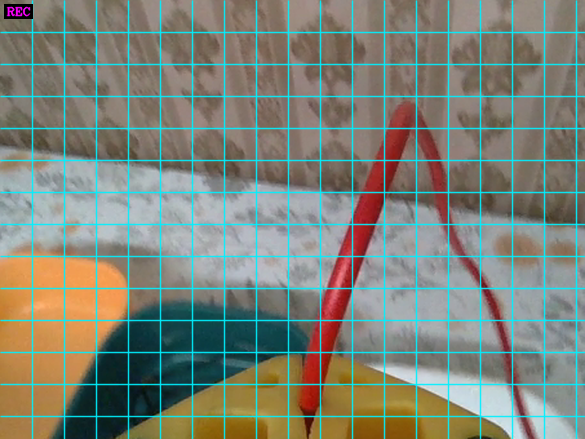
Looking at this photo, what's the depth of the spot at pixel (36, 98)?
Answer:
61.1 cm
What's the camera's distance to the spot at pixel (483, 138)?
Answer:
45.5 cm
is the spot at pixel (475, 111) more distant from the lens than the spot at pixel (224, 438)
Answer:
yes
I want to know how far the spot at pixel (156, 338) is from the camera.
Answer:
40.3 cm
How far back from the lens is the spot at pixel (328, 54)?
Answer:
44.1 cm
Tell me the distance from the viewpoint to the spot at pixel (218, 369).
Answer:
41.4 cm
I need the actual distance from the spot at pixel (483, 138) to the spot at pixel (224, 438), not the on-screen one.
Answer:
43.6 cm
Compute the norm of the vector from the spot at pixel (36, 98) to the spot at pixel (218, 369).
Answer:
41.9 cm
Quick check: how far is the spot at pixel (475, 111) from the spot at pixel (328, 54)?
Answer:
14.0 cm
